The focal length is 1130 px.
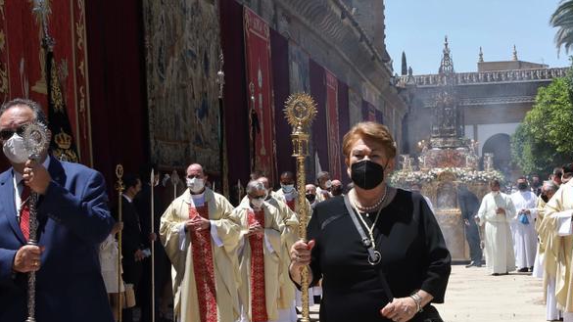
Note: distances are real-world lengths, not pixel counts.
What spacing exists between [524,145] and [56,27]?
63.8 m

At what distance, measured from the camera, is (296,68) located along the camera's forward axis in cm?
2814

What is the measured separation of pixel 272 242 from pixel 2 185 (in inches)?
341

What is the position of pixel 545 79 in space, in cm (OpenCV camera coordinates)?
(1739, -551, 7549)

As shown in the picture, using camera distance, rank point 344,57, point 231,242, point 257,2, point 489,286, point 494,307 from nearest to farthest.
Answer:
point 231,242
point 494,307
point 489,286
point 257,2
point 344,57

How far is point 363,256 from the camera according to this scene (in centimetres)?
444

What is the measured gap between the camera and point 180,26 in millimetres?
17866

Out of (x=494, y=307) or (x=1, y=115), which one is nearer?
(x=1, y=115)

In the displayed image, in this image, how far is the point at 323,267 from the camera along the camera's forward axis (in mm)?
4533

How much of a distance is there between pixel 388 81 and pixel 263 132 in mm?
27453

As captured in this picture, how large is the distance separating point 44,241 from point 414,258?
1505mm

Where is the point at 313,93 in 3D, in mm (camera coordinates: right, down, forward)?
(752, -1831, 30947)

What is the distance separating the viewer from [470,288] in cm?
1915

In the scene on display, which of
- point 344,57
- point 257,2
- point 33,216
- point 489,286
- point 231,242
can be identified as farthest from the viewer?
point 344,57

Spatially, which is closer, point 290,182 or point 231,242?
point 231,242

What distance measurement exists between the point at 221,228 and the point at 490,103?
66176 millimetres

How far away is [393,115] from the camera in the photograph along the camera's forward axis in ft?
183

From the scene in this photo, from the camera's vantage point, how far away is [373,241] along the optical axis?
447 centimetres

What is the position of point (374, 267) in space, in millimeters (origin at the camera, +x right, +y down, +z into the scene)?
(343, 417, 4412)

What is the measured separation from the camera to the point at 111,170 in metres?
14.2

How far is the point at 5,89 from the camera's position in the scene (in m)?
11.1

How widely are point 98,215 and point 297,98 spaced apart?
1033 millimetres

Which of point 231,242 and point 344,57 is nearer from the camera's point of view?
point 231,242
